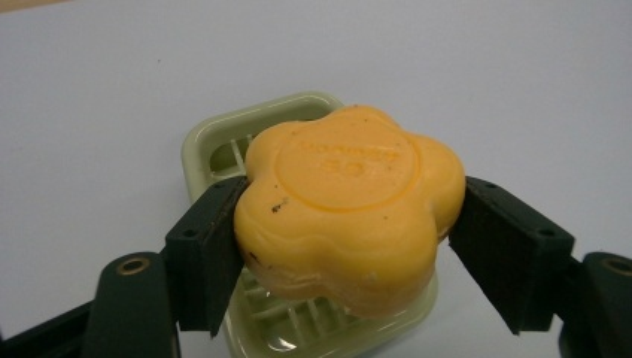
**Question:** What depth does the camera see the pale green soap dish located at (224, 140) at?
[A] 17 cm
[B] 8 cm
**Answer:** A

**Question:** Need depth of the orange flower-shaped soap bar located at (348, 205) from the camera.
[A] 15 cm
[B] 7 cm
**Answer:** B

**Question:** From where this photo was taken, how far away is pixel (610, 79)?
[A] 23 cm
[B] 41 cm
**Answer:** A

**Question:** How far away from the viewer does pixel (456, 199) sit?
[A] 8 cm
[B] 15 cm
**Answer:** A

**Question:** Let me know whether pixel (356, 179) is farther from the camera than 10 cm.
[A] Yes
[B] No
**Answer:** B

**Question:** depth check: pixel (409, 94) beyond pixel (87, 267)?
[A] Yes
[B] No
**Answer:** A

